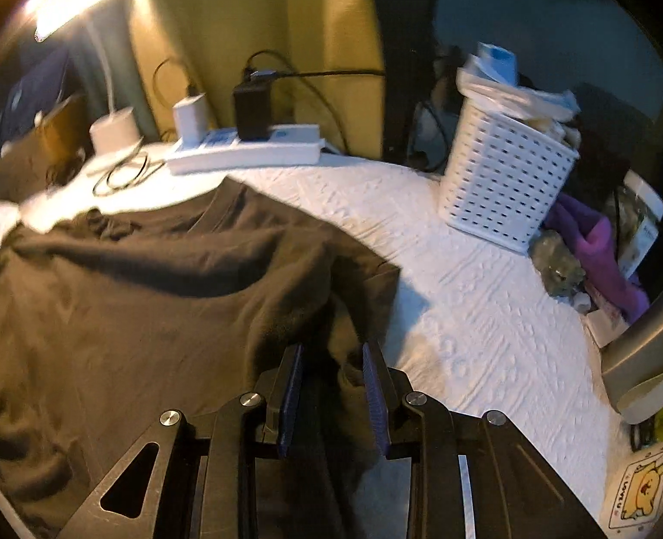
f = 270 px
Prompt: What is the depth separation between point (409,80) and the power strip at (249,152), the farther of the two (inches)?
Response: Around 2.3 in deeper.

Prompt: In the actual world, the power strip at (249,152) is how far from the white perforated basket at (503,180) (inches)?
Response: It's about 9.9 in.

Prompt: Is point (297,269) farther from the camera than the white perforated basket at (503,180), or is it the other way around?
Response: That's the white perforated basket at (503,180).

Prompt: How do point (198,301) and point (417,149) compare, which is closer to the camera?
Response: Should be point (198,301).

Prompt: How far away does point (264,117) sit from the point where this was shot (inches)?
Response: Around 9.7 in.

